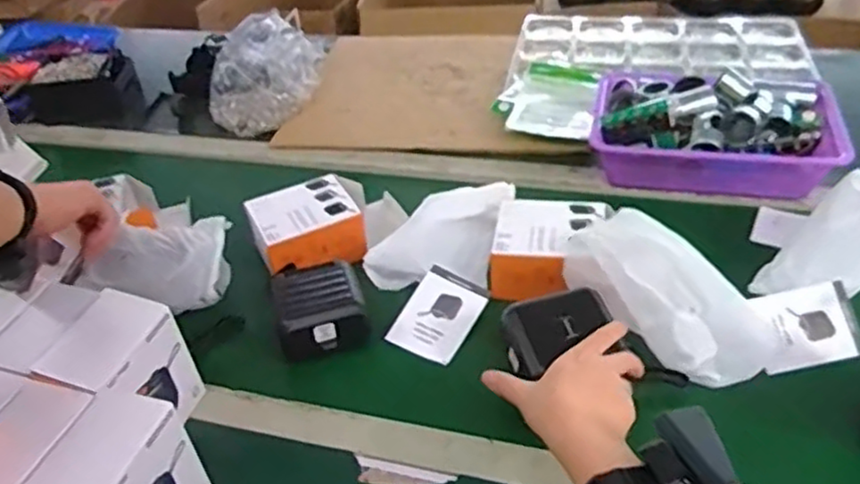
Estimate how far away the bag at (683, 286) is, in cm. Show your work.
Endpoints: (582, 229), (759, 373)
Real size ~ 21.3 cm
Apparent size = sqrt((759 - 582)**2 + (373 - 229)**2) = 228 px
Focal length ~ 680 px
Distance = focal length * real size / apparent size = 680 * 21.3 / 228 = 63.5 cm
